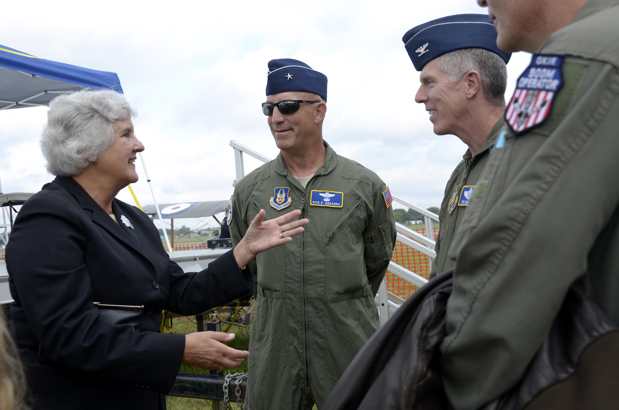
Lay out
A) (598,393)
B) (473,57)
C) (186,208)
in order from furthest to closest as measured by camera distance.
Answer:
(186,208)
(473,57)
(598,393)

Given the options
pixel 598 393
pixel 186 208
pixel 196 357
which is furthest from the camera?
pixel 186 208

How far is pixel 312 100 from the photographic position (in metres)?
3.22

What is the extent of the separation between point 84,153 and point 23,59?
18.3 feet

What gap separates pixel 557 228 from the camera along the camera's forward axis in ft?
2.63

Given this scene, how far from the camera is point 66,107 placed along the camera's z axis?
2.10 metres

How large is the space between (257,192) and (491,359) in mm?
2353

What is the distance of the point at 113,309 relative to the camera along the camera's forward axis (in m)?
1.88

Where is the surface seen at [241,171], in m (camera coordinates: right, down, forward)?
(-0.66, -0.32, 4.44)

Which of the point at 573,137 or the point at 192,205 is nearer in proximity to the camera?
the point at 573,137

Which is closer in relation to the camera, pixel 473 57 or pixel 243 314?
pixel 473 57

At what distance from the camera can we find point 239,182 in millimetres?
3275

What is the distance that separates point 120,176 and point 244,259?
0.75 m

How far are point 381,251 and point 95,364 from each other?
191 centimetres

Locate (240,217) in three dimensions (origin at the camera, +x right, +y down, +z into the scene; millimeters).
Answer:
(-492, 86, 3217)

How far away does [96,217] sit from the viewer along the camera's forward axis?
6.54 ft

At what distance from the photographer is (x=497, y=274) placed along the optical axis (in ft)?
2.77

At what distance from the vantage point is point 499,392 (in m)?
0.85

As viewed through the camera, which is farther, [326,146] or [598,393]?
[326,146]

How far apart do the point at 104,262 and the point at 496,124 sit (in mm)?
1822

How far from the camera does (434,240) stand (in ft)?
21.6

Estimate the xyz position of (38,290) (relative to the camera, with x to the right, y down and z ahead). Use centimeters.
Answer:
(-103, 32, 171)

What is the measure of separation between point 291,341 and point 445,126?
1503mm
